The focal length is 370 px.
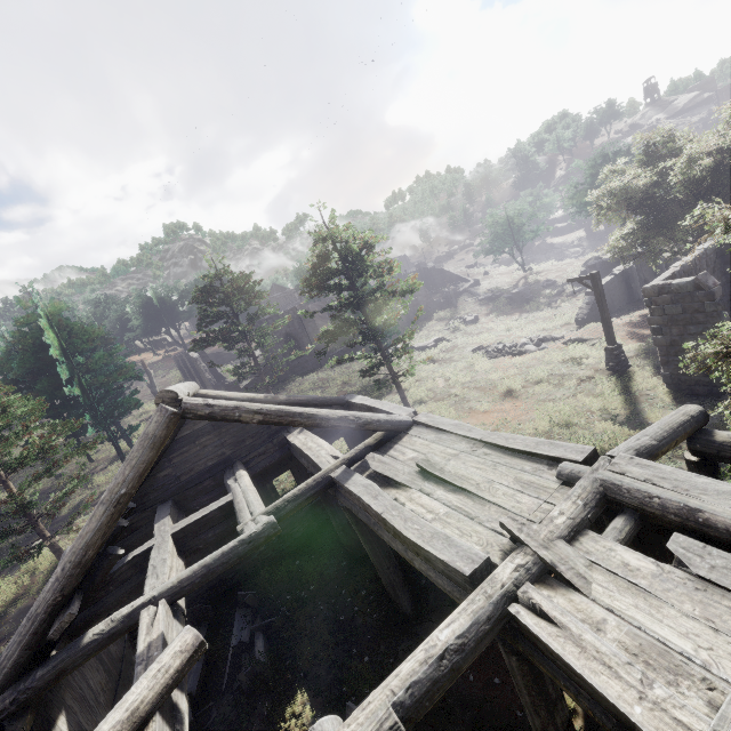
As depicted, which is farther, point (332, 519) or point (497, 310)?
point (497, 310)

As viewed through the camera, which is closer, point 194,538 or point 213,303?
point 194,538

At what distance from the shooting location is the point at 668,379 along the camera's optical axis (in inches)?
568

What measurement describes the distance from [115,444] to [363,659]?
2085cm

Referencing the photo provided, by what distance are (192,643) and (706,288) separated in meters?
16.7

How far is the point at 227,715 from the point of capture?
841 cm

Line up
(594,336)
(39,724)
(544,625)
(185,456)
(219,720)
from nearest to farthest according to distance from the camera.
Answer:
(544,625), (39,724), (219,720), (185,456), (594,336)

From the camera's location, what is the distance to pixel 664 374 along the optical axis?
14.5m

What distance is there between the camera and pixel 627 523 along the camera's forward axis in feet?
14.6

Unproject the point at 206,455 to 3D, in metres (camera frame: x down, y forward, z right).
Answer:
(2.78, 11.33, -4.94)

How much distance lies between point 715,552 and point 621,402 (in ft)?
41.5

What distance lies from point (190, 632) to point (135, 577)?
447cm

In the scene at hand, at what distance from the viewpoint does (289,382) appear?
32.9 metres

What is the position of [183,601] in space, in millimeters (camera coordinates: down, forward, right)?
(4517, 7000, -3489)

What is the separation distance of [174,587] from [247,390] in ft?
63.2

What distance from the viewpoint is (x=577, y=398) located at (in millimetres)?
16094

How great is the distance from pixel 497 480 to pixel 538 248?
8413cm

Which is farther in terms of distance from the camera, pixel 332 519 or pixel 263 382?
pixel 263 382

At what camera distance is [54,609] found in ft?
19.4

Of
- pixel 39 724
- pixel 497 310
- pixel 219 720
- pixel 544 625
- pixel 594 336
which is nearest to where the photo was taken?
pixel 544 625

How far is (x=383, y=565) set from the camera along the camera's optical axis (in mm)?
8984

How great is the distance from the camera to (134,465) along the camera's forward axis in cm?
639

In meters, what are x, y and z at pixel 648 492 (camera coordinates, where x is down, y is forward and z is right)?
(1.55, 4.44, 3.43)
